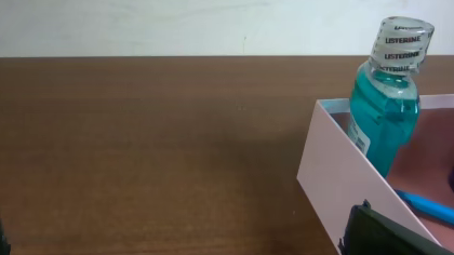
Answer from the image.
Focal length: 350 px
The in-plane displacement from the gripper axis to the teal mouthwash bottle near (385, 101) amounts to 143 millimetres to the right and 32 millimetres down.
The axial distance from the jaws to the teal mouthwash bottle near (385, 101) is 146 millimetres.
